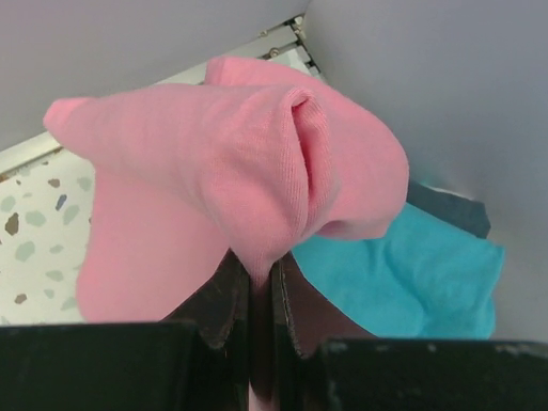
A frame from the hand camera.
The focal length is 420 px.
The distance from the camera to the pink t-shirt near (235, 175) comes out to 122 millimetres.
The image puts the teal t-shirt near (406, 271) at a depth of 333 millimetres.
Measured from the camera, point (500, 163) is 363 millimetres away.
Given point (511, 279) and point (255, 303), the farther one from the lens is point (511, 279).
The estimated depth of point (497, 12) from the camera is 302 millimetres.
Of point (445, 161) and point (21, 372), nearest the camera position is point (21, 372).
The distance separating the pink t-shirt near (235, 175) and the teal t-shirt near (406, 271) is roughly 249 millimetres.
